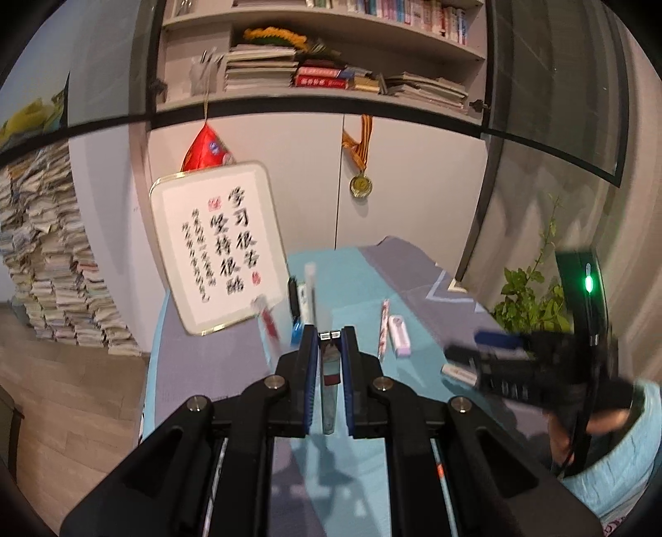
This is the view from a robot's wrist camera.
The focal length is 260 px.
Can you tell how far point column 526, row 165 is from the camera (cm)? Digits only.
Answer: 62.6
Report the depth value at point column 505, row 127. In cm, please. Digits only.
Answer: 63.9
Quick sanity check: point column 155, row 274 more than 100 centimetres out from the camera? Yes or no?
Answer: no
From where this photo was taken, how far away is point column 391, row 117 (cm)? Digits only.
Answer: 60.7
